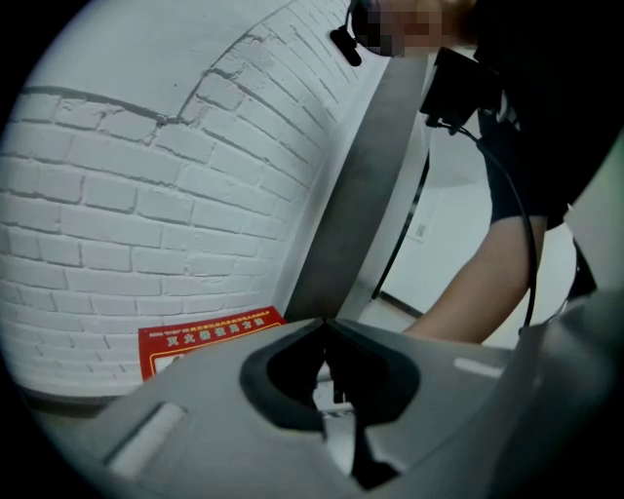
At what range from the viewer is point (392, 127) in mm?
367

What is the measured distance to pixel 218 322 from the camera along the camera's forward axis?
1.117ft

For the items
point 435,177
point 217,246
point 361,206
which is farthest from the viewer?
point 435,177

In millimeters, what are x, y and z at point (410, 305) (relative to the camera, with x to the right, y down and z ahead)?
(1712, 1030, 2246)

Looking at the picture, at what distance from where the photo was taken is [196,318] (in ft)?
1.06

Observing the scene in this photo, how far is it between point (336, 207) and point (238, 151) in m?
0.32

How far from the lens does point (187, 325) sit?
289mm

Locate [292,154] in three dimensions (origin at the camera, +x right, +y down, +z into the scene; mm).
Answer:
(-59, -246, 347)

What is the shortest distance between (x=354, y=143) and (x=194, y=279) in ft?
2.08

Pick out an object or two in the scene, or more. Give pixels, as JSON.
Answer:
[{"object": "white brick wall", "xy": [128, 215]}]

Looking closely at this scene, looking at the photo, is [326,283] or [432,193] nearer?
[326,283]

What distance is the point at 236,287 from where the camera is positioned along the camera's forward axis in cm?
39.3

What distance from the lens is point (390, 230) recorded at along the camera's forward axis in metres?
0.48

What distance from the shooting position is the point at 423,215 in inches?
85.35

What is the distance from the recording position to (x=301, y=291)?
1.670 feet

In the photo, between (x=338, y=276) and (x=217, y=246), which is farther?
(x=338, y=276)

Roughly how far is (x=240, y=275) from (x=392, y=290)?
108.81 inches

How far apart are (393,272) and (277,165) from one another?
107.21 inches
